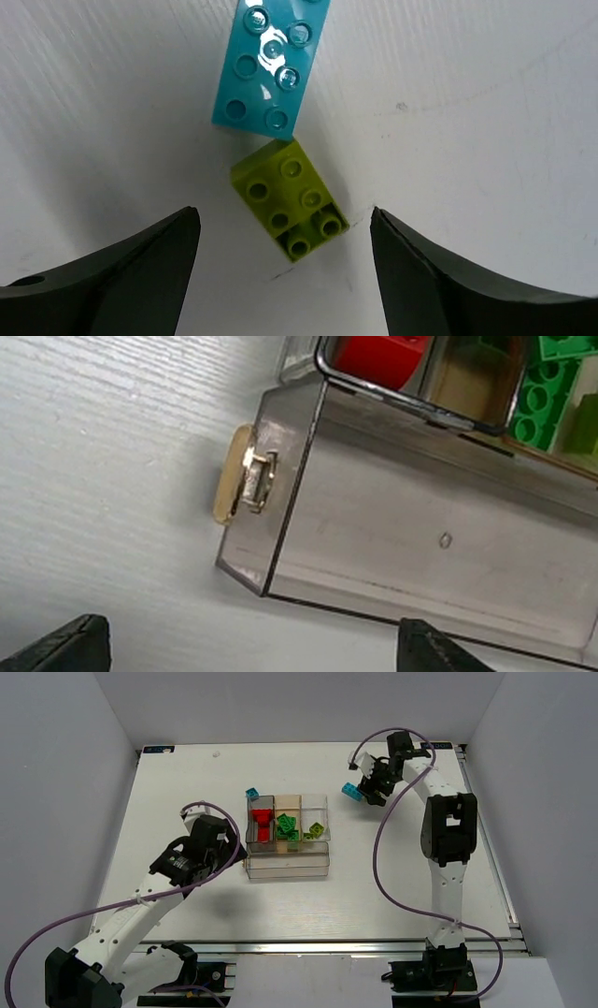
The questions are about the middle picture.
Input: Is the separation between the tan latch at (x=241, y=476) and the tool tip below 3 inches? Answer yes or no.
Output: no
